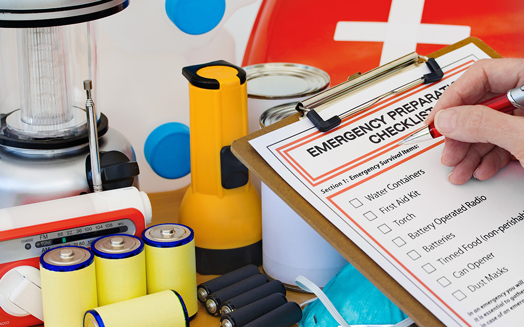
Input: The container lid at 284,80, the metal clip on clipboard at 361,82: bigger?
Output: the metal clip on clipboard
Input: How long is the yellow d battery at 171,261 in reality? Report lengths in centimeters.
Output: ~6.5 cm
Input: Need the bigger of the tin can at 293,233 and the black aa battery at 252,296.
Output: the tin can
